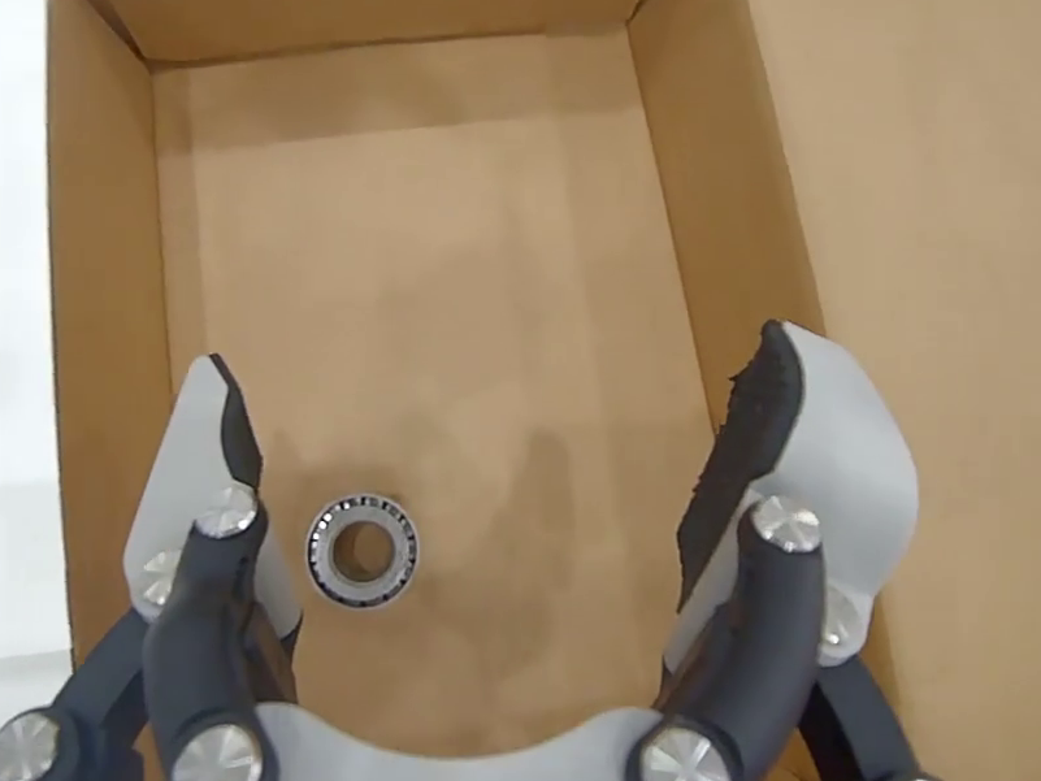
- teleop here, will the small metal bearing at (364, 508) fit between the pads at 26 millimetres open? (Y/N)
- N
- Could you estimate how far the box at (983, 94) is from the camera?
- approx. 180 millimetres
